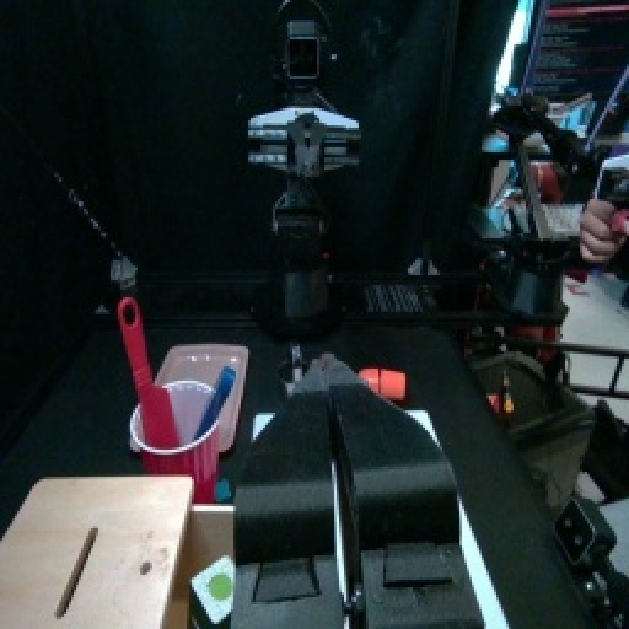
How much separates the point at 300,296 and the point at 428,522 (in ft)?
2.145

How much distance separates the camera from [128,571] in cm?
29.0

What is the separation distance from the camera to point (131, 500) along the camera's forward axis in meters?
0.337

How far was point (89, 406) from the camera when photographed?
593 mm

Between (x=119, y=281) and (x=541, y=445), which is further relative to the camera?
(x=119, y=281)

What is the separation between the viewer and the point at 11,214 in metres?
0.578

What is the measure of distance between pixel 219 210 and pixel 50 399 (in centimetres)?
44.8

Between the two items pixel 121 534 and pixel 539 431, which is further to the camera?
pixel 539 431

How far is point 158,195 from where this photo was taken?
0.868 meters

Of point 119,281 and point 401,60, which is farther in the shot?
point 119,281

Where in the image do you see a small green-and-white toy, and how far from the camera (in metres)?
(212,586), 0.297 metres

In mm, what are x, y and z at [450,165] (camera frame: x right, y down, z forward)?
(301, -259, 837)

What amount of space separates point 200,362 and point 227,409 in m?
0.126

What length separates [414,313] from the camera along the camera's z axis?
77.3cm

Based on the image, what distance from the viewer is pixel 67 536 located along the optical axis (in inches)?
12.26

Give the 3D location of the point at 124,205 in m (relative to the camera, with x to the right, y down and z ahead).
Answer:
(-0.444, -0.203, 0.874)

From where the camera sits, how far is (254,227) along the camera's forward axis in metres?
0.893

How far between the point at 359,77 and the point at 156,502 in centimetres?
71.5
